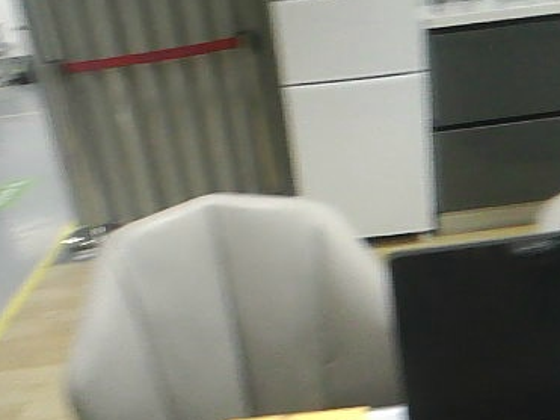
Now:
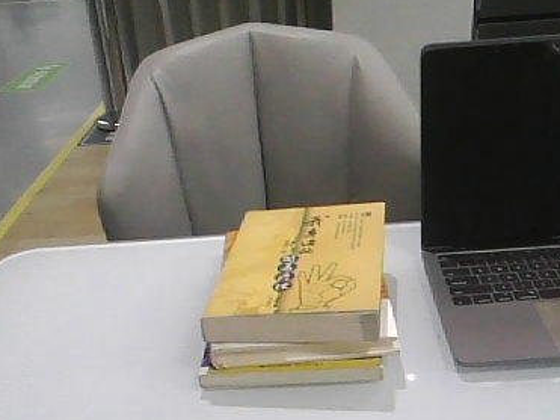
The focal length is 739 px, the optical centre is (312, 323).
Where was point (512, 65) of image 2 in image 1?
[486, 267]
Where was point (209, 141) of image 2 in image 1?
[179, 315]
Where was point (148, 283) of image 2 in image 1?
out of view
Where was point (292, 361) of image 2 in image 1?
out of view
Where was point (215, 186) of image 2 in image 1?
[188, 359]
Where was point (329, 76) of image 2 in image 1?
[299, 244]
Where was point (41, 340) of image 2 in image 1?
out of view
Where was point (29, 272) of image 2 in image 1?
out of view
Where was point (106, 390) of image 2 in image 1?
out of view
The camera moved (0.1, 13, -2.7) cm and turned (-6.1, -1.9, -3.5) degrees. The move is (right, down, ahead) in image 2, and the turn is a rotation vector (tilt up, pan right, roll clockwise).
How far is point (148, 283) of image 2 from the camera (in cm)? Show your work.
Same point in image 1: out of view, so can't triangulate
Depth ≈ 78.2 cm
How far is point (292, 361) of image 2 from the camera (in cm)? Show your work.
Same point in image 1: out of view, so can't triangulate
Depth ≈ 60.8 cm
